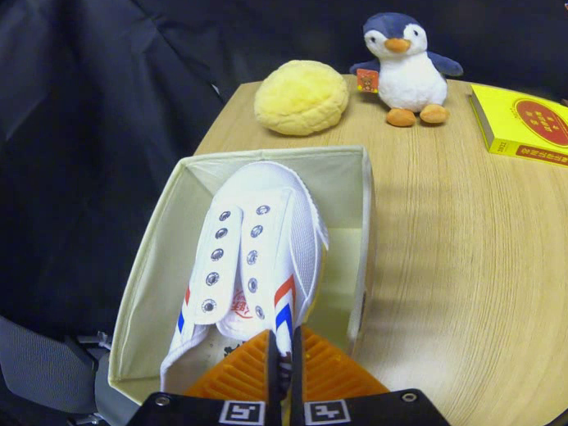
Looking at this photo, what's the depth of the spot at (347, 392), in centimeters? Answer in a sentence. In camera coordinates, the spot at (347, 392) has a depth of 7.5 cm.
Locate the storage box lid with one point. This photo doesn't show any storage box lid.
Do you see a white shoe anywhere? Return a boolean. True
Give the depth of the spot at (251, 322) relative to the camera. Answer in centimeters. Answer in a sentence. The photo places the spot at (251, 322) at a depth of 13.9 cm.
